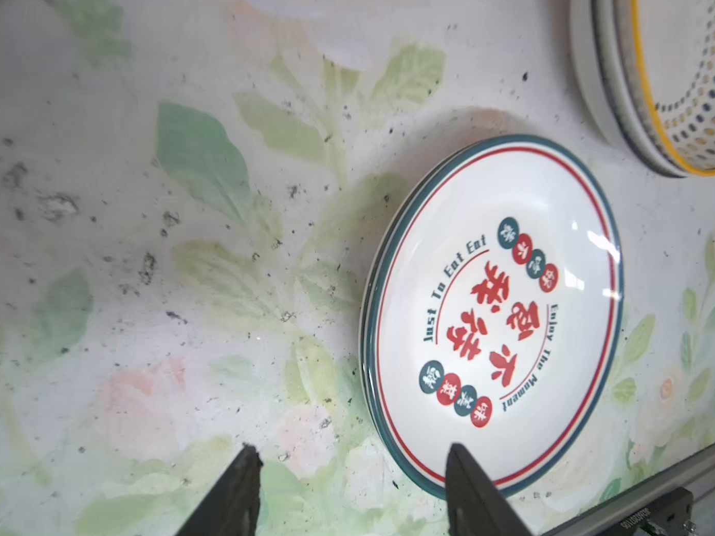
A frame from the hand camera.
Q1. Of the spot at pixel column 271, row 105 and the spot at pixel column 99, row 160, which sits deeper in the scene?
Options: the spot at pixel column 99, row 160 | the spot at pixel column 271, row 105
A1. the spot at pixel column 271, row 105

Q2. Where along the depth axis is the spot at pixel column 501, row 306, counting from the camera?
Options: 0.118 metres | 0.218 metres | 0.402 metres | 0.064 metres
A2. 0.218 metres

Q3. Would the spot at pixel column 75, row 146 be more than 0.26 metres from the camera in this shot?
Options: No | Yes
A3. No

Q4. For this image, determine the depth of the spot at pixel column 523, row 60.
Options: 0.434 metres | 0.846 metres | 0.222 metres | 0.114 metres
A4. 0.222 metres

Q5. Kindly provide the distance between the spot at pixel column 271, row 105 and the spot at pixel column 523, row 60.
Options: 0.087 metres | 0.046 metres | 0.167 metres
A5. 0.167 metres

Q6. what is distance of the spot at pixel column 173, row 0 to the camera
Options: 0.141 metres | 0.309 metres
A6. 0.141 metres

